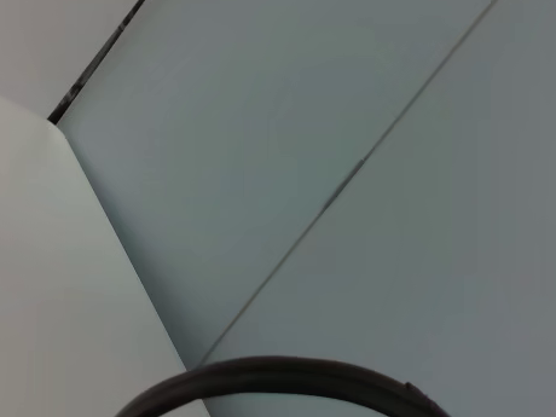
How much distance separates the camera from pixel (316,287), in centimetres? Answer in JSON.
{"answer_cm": 50.8}

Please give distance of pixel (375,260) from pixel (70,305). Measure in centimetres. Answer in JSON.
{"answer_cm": 21.2}

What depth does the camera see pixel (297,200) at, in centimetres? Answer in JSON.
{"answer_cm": 54.6}

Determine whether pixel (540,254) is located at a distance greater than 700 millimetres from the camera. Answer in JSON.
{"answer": false}

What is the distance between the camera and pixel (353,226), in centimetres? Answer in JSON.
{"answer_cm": 50.2}

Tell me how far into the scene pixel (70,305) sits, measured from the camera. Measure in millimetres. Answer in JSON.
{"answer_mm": 516}

